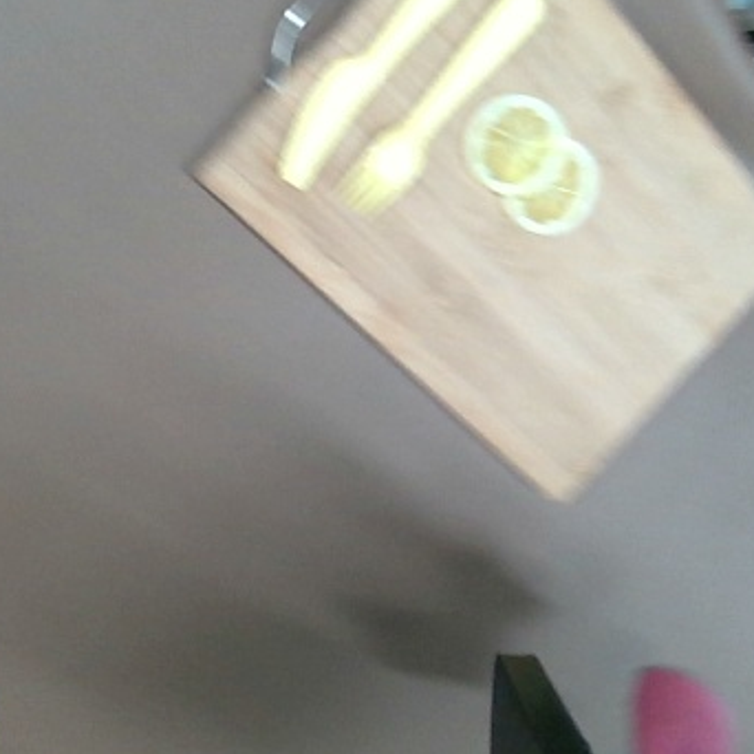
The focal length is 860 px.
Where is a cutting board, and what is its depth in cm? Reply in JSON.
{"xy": [550, 340], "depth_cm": 54.6}
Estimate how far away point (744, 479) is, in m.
0.62
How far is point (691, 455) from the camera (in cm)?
60.2
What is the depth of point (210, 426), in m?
0.53
